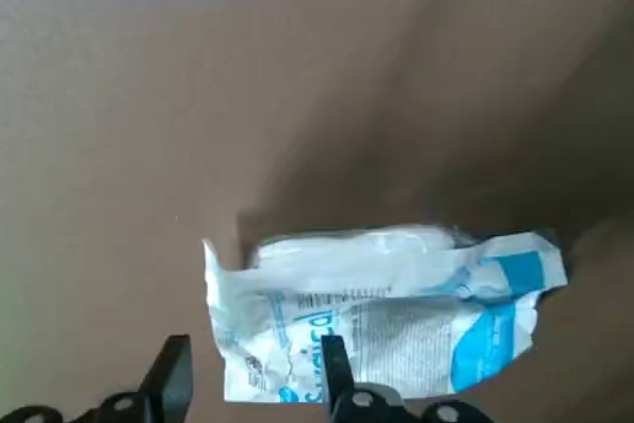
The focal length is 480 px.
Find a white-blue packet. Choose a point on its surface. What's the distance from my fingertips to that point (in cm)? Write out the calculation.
Where the fingertips would meet: at (258, 354), depth ≈ 15.6 cm
White-blue packet: at (381, 314), depth ≈ 15.7 cm
Forward = object depth - fingertip depth = 15.7 - 15.6 = 0.1 cm
Right of the fingertips ≈ 4.1 cm
Down from the fingertips ≈ -1.3 cm
Distance = sqrt(forward^2 + right^2 + down^2) = sqrt(0.1^2 + 4.1^2 + (-1.3)^2) = 4.3 cm
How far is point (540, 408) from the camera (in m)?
0.263
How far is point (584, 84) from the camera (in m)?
0.118
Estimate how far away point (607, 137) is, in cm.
13.0
